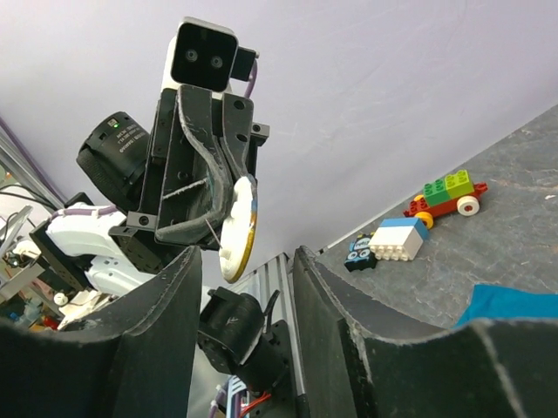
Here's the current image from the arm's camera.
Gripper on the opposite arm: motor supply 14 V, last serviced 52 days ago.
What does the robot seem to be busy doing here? Holding up a pale, rounded object
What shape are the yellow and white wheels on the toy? They are round.
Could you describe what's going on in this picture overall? A robot arm with a black gripper is holding a pale, rounded object above a grey surface, seen from between the dark fingers of another gripper. Colourful toy bricks, some on a little wheeled base, sit on the surface near a bright blue item at the right. A plain pale wall or panel fills the background.
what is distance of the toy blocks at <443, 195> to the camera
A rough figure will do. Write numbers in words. Fifty-six centimetres
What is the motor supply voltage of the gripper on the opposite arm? 14 V
